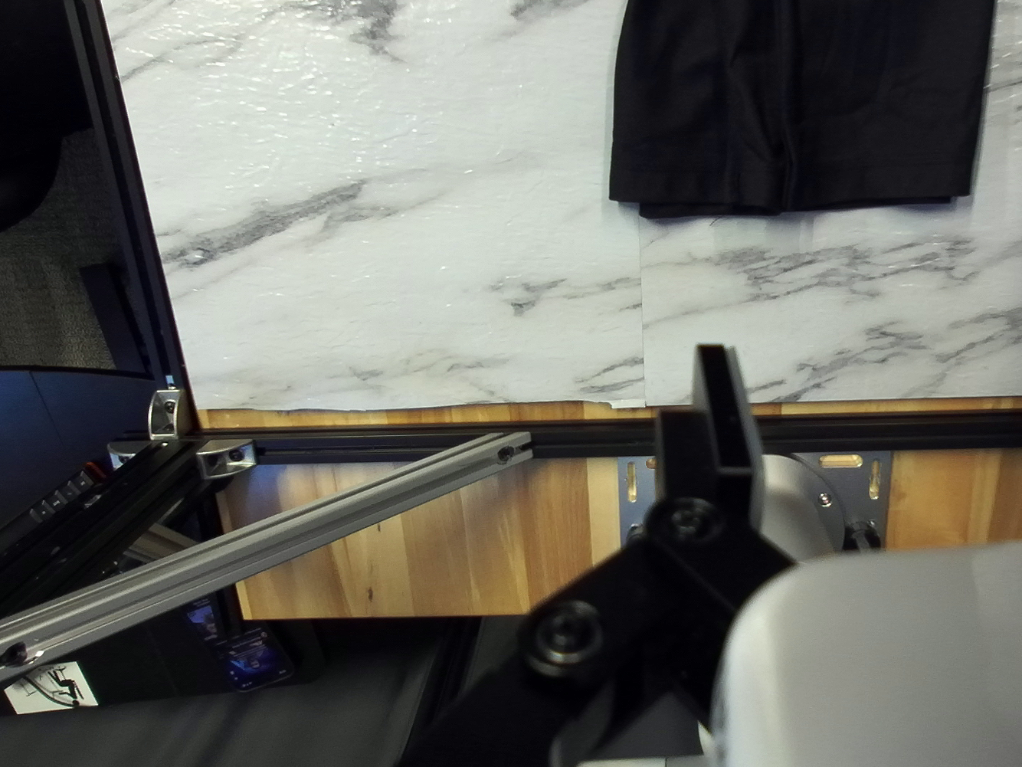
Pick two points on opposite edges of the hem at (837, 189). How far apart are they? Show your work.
Real span ≈ 21.0 cm
Edges: (610, 193), (970, 188)
Span in the image = √((970 − 610)² + (193 − 188)²) = 360 px
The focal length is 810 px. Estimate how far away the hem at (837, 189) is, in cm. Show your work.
Depth = focal length × real span ÷ span in the image = 810 × 21.0 ÷ 360 = 47.2 cm
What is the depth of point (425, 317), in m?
0.526
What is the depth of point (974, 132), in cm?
46.3
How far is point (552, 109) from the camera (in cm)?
48.0
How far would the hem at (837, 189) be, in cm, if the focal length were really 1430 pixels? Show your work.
Depth = focal length × real span ÷ span in the image = 1430 × 21.0 ÷ 360 = 83.4 cm
